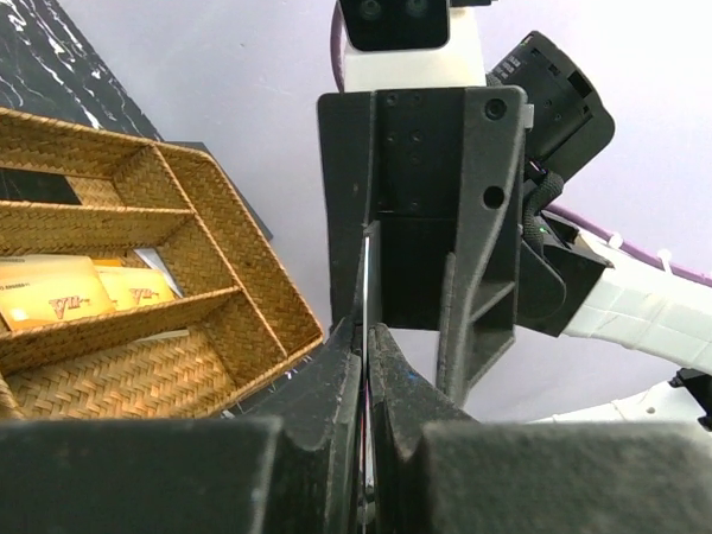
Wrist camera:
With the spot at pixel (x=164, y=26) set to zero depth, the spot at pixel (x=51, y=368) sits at -0.326 m.
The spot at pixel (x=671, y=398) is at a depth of 0.405 m.
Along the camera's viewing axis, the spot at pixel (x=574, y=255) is 0.287 m out.
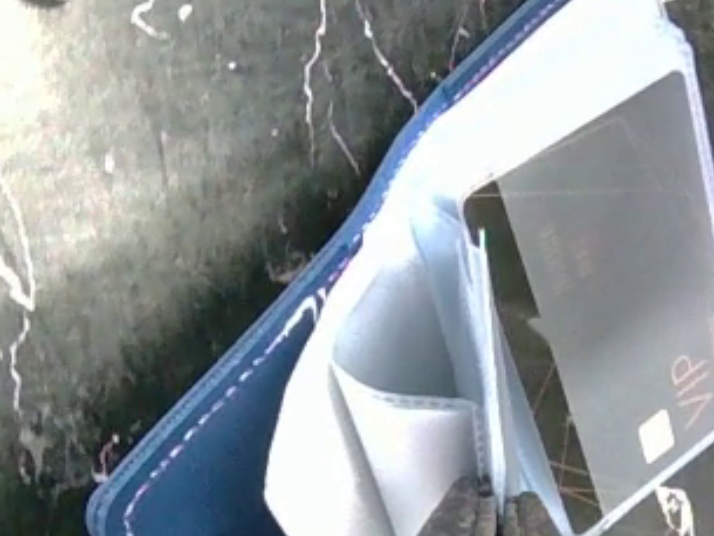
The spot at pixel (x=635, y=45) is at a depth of 0.190 m.
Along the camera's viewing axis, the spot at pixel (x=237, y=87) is 0.190 m out.
